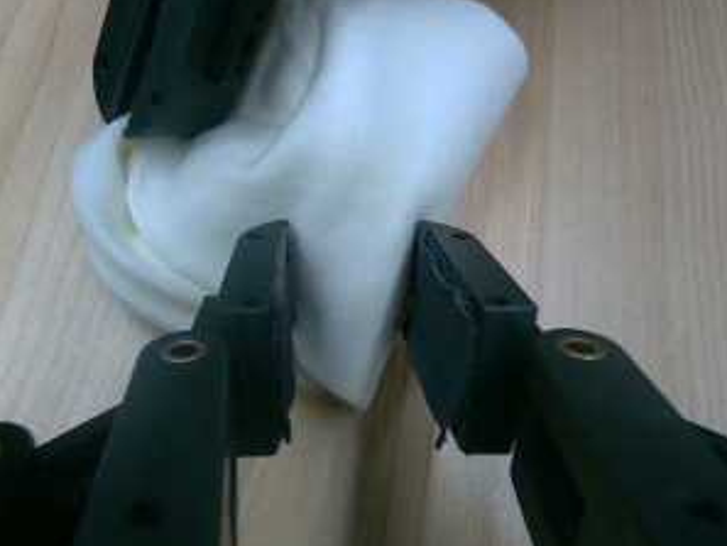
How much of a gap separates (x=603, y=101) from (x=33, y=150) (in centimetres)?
15.2

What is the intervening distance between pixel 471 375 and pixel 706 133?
4.46 inches

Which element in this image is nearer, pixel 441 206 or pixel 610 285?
pixel 441 206

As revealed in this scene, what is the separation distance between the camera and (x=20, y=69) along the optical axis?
0.144 m

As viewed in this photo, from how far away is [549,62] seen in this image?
153 mm

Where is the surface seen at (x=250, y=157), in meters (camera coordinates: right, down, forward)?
(-0.020, -0.020, 0.093)

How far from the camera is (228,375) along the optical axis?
63mm

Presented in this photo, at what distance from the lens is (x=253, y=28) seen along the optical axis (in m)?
0.099

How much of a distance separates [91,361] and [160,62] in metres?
0.063

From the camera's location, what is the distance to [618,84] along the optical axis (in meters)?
0.150

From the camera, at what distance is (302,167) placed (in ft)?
0.295

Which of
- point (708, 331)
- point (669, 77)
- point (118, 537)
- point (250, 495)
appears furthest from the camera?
point (669, 77)

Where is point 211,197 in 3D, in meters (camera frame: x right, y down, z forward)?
(-0.027, -0.013, 0.092)

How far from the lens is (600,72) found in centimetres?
15.2

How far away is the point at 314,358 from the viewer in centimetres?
9.2

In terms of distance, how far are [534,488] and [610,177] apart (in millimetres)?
94

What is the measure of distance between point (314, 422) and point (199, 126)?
2.45 inches

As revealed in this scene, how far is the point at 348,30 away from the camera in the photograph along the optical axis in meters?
0.098

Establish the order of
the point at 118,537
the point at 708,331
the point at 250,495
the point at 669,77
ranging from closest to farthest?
the point at 118,537
the point at 250,495
the point at 708,331
the point at 669,77

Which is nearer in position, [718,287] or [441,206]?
[441,206]

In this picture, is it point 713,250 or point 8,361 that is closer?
point 8,361

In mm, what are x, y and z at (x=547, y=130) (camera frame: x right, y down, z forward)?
(47, -37, 142)
